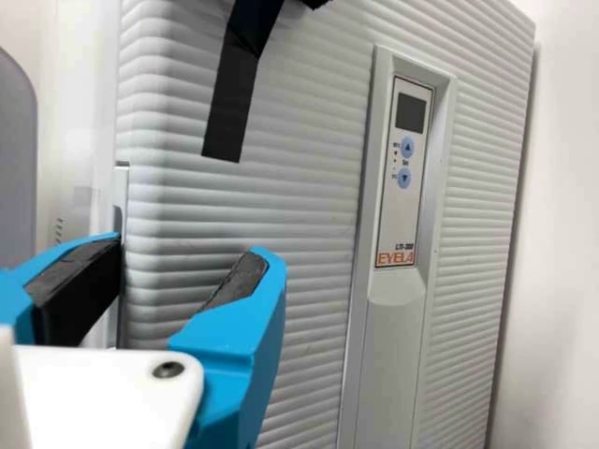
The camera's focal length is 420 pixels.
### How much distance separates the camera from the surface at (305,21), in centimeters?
approx. 13.1 centimeters

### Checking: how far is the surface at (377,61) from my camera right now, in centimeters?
approx. 15.1 centimeters

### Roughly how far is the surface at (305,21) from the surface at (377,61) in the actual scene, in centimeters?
approx. 3.3 centimeters

